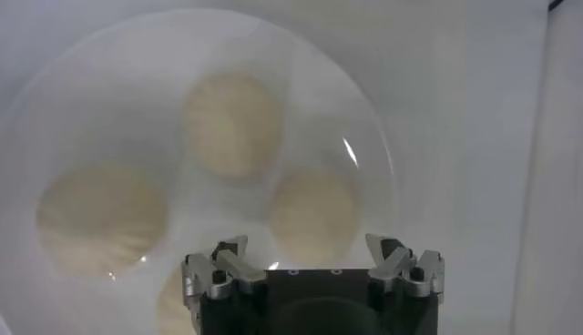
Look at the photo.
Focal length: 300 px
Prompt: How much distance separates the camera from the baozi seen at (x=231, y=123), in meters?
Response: Relative to the camera, the baozi seen at (x=231, y=123) sits at a depth of 0.252 m.

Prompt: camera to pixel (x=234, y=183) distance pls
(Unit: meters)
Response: Pixel (x=234, y=183) has a depth from the camera of 0.255 m.

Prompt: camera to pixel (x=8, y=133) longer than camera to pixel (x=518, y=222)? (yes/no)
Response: No

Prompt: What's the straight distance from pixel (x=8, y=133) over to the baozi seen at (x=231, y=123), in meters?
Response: Measured point to point, pixel (x=8, y=133) and the baozi seen at (x=231, y=123) are 0.151 m apart.

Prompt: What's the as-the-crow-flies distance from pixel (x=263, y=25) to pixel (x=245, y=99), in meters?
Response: Measured in 3D, the distance from pixel (x=263, y=25) to pixel (x=245, y=99) is 0.060 m.

